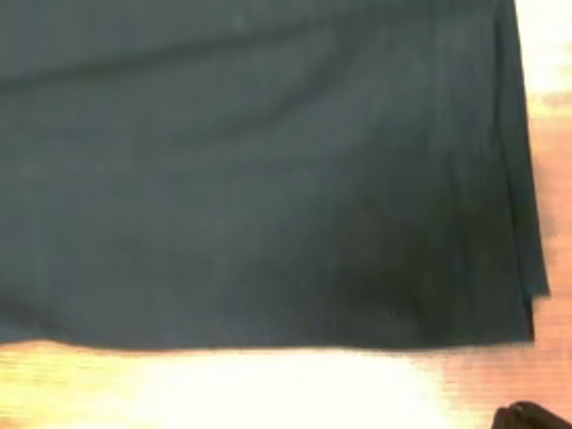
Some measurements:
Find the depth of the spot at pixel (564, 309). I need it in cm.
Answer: 26.2cm.
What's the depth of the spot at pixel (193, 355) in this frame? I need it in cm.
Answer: 29.5cm.
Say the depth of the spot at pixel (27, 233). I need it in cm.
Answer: 30.0cm.
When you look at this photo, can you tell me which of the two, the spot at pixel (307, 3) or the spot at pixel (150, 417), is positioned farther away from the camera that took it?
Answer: The spot at pixel (150, 417).
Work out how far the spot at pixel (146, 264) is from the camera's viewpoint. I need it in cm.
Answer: 29.1cm.
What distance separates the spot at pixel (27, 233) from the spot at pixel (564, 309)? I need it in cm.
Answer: 22.5cm.
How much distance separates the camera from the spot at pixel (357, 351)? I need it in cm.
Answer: 28.0cm.
